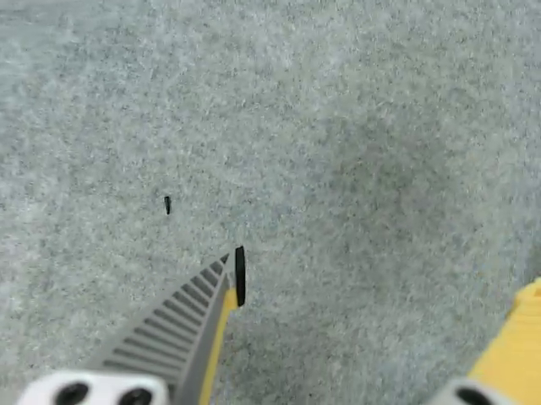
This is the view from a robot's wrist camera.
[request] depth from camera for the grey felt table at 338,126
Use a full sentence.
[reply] The estimated depth of the grey felt table at 338,126 from the camera is 12.0 inches.
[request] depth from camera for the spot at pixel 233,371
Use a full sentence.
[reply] The estimated depth of the spot at pixel 233,371 from the camera is 11.3 inches.
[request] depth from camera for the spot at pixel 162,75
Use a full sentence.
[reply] The estimated depth of the spot at pixel 162,75 from the camera is 10.8 inches.
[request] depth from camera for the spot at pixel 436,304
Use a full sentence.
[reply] The estimated depth of the spot at pixel 436,304 from the camera is 12.8 inches.
